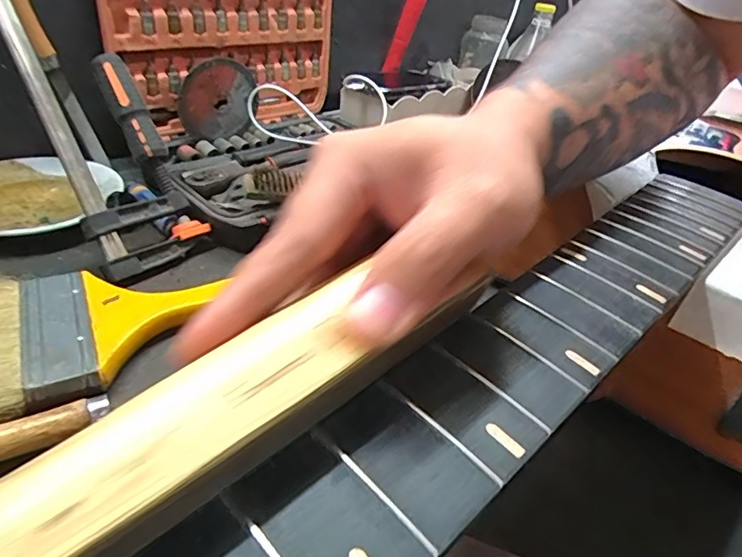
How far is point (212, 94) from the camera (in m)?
0.533
